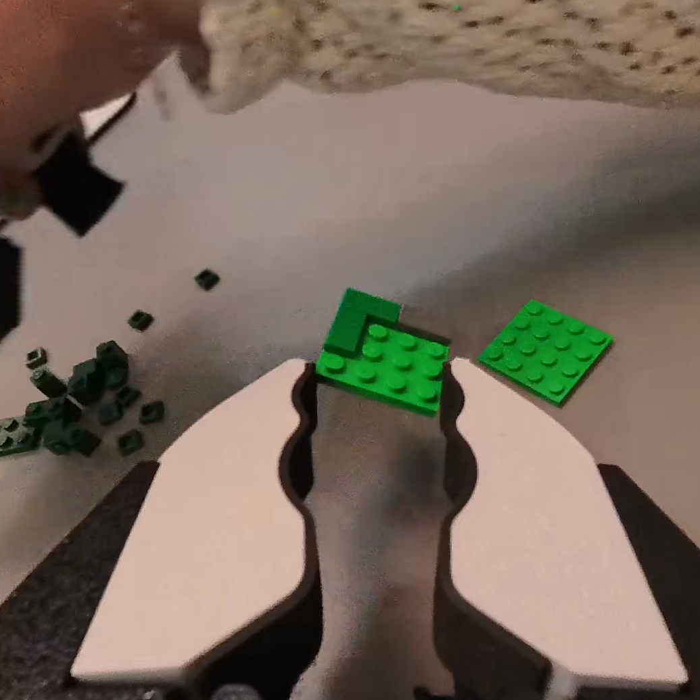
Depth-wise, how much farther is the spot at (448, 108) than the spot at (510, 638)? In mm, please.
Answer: about 231 millimetres
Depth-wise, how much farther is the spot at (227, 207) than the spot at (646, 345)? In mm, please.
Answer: about 107 millimetres
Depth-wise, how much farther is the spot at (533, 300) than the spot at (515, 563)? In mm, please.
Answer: about 130 millimetres
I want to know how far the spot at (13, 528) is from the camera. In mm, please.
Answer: about 194 millimetres
